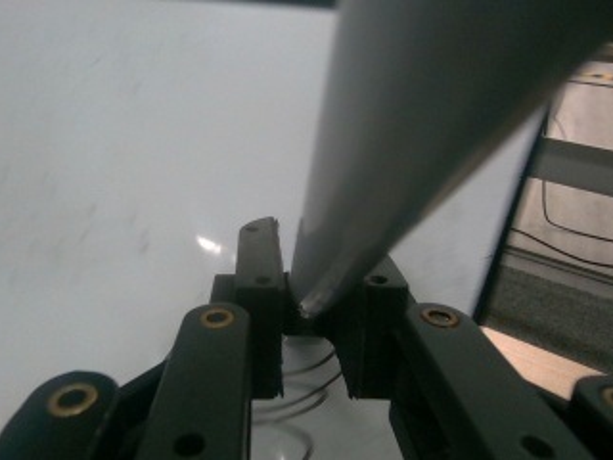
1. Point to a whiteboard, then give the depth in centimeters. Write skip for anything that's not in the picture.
(52,173), 16.4 centimeters
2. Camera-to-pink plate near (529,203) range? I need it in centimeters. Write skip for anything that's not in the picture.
skip
